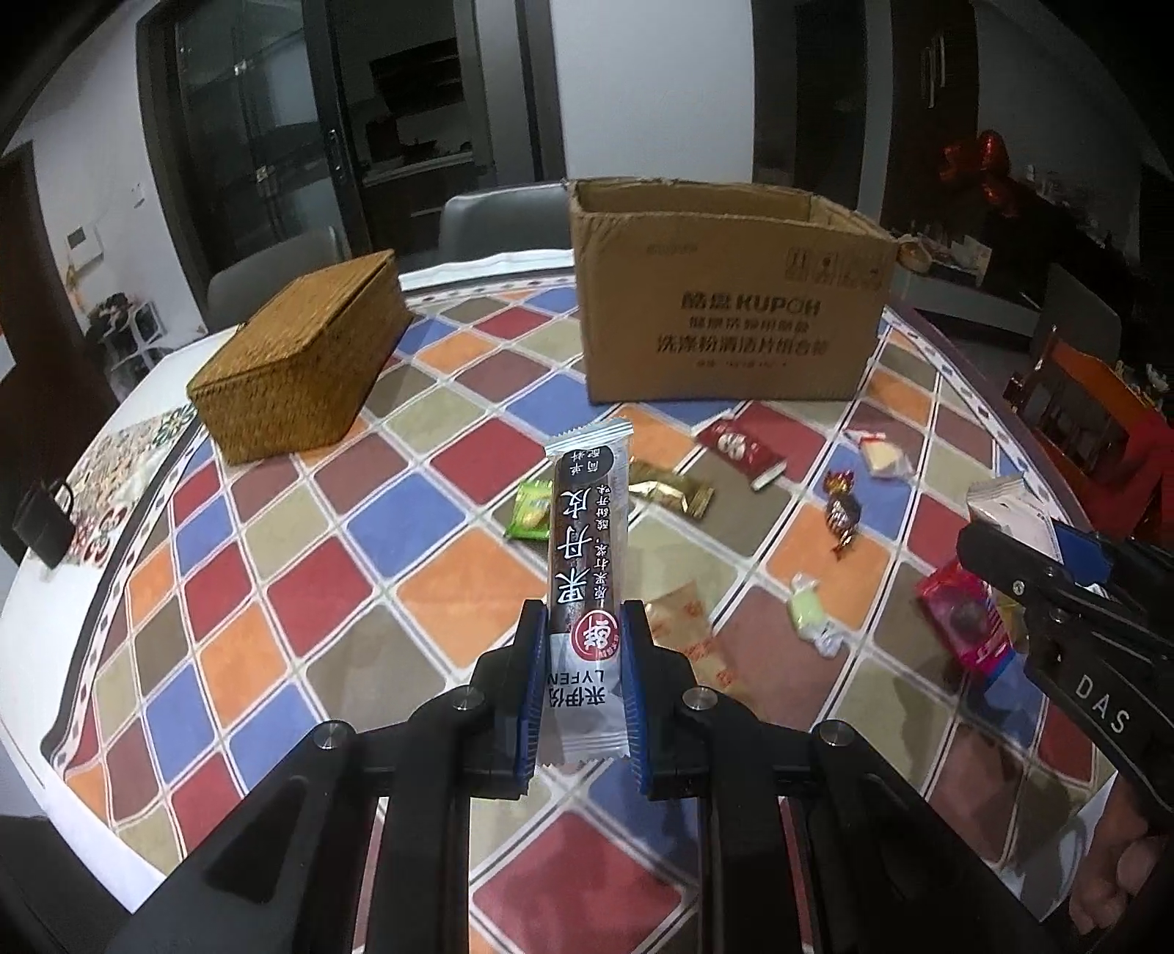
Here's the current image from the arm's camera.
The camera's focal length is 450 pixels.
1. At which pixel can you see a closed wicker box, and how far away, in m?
(302,360), 0.289 m
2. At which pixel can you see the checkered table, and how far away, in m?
(307,573), 0.258 m
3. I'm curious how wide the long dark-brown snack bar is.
approximately 0.020 m
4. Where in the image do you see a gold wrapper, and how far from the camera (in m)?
(671,494), 0.269 m
